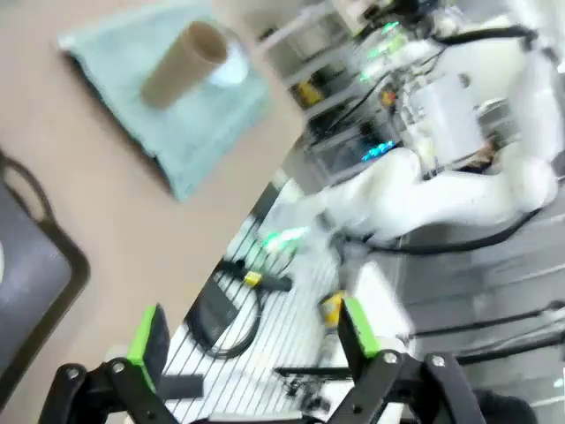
(1) How far are the surface at column 290, row 299 and the surface at column 440, row 321 from each other?
Solution: 264.4 centimetres
(2) Is the surface at column 436, row 285 further back in the scene than the surface at column 280, row 311? Yes or no?
Solution: Yes
(3) The surface at column 265, row 298 is it farther from camera than the surface at column 470, row 336? Yes or no?
Solution: No
(4) Estimate how far from the lens the surface at column 365, row 405 is.
Solution: 8.1 centimetres
(5) Of the surface at column 440, row 321 and the surface at column 290, row 299, which lies nearer to the camera?
Solution: The surface at column 290, row 299
